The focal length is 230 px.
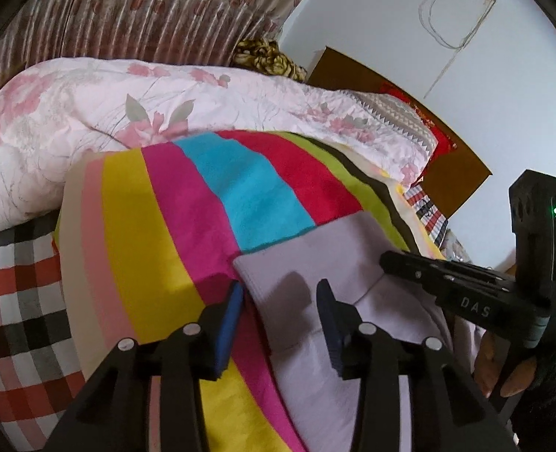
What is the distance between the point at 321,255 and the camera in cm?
15.1

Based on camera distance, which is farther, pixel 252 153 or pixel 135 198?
pixel 252 153

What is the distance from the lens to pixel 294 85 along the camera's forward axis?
99.6cm

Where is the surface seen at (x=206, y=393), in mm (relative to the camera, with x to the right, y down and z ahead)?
(-36, 82, 87)

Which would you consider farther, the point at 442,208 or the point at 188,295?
the point at 442,208

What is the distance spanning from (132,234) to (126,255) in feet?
0.051

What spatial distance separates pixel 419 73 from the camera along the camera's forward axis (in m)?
1.068

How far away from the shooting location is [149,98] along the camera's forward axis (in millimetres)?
294

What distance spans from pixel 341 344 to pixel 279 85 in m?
1.020

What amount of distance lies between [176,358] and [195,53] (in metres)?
1.808

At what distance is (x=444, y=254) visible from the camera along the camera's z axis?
3.052ft

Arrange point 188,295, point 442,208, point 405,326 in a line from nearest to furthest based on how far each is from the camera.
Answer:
point 188,295 → point 405,326 → point 442,208

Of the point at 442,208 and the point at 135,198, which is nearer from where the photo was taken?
the point at 135,198

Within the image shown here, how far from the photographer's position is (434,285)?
4.77 inches

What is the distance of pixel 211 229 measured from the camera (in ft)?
0.454

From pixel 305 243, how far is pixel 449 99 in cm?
161.2

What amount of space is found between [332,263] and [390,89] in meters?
1.536

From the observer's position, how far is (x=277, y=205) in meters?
0.168

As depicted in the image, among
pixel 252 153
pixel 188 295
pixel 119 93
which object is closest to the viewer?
pixel 188 295

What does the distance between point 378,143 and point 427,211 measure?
50.3cm

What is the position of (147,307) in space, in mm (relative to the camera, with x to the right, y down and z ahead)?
(-68, 42, 99)

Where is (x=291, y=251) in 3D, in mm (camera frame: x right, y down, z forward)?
(8, 16, 144)

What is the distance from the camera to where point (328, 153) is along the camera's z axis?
0.271m
